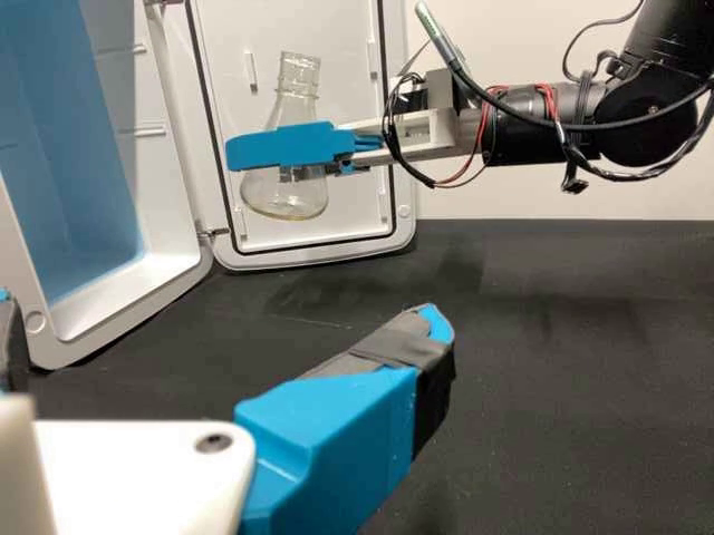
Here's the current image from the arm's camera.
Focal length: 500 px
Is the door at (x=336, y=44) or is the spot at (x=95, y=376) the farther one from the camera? door at (x=336, y=44)
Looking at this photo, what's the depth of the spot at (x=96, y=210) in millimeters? 631
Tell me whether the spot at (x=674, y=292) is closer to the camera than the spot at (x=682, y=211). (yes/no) Yes
